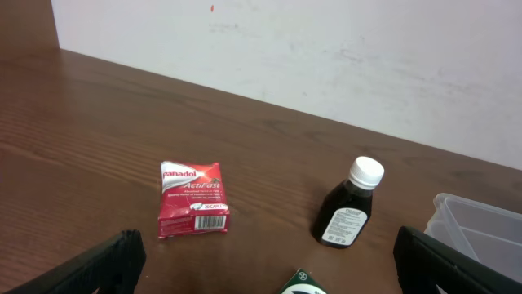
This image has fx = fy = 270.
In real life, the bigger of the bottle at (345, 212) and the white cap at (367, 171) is the bottle.
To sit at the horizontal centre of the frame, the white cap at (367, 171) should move left.
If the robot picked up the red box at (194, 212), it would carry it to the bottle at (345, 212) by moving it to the right in the frame.
